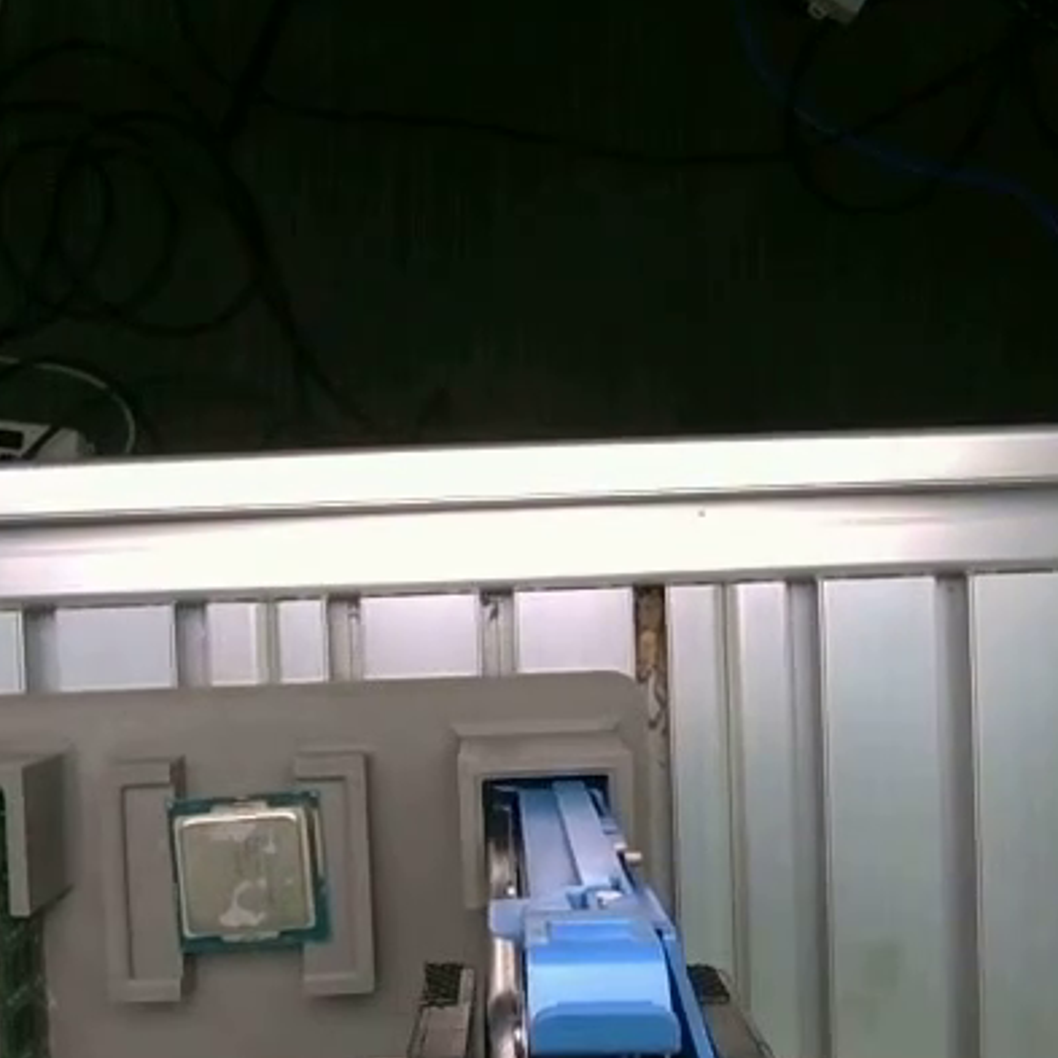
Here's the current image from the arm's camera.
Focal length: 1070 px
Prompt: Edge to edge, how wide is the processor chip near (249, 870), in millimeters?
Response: 36

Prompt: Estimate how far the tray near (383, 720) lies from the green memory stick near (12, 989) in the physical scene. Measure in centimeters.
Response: 10.7

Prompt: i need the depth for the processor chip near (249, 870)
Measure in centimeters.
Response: 25.6

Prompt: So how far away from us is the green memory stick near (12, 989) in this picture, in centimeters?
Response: 24.8

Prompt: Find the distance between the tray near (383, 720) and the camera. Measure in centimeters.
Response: 26.8

